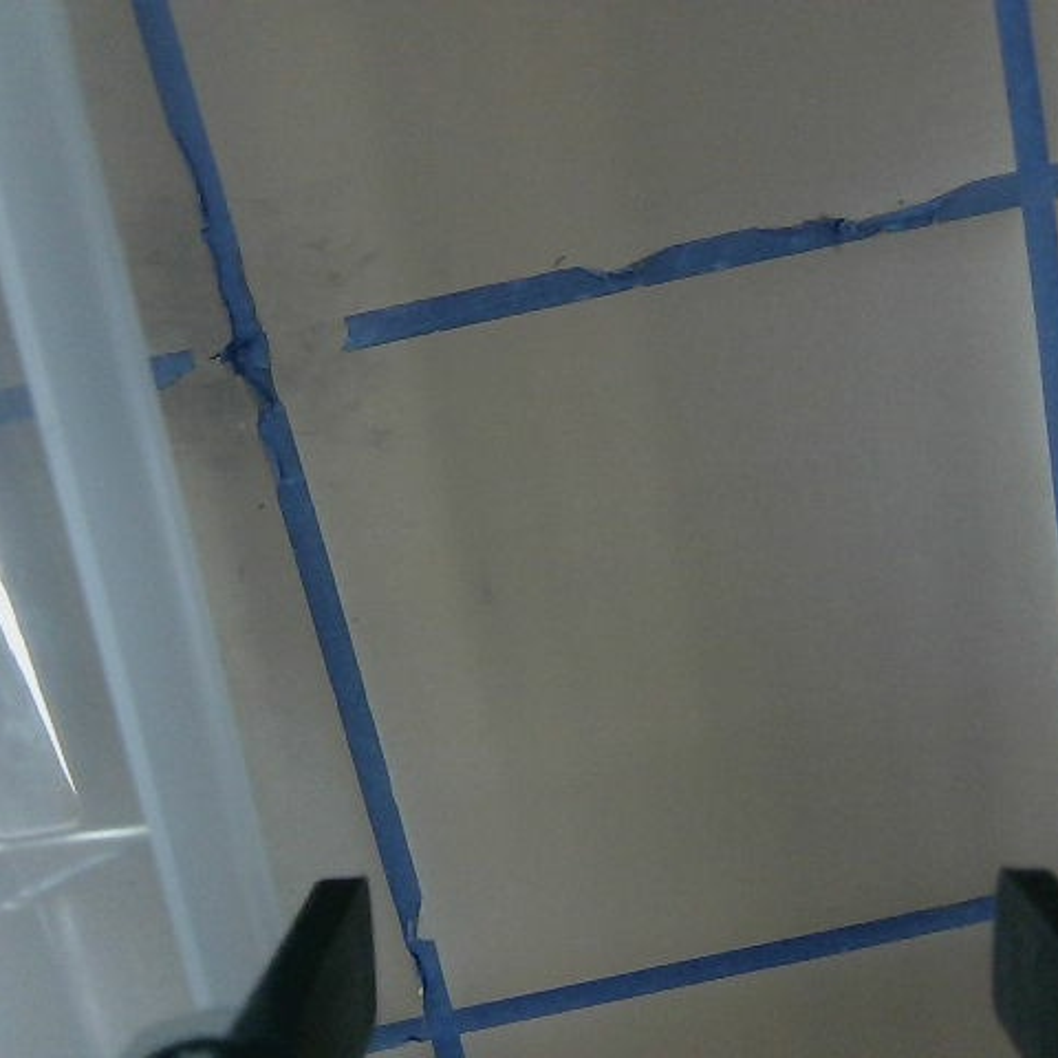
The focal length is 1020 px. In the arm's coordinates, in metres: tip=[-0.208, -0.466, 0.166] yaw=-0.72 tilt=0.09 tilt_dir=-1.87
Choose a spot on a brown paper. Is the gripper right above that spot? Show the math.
Brown paper: at (730, 552)
Going straight down, the gripper lands at: (621, 617)
Error right in the picture: about 0.035 m
Error up in the picture: about 0.020 m
Picture right, in the arm's axes = (cos(yaw), sin(yaw)) = (cos(-0.72), sin(-0.72)) = (0.752, -0.659)
Picture up, in the arm's axes = (-sin(yaw), cos(yaw)) = (0.659, 0.752)
Move = error right * picture right + error up * picture up = 0.035 * (0.752, -0.659) + 0.020 * (0.659, 0.752) = (0.040, -0.008) m
Goal = tip + move = (-0.208, -0.466) + (0.040, -0.008) = (-0.168, -0.474) m
Distance to move = sqrt(0.040^2 + (-0.008)^2) = 0.041 m
Lined up (within 0.02 m)? 0.041 >= 0.02, so no
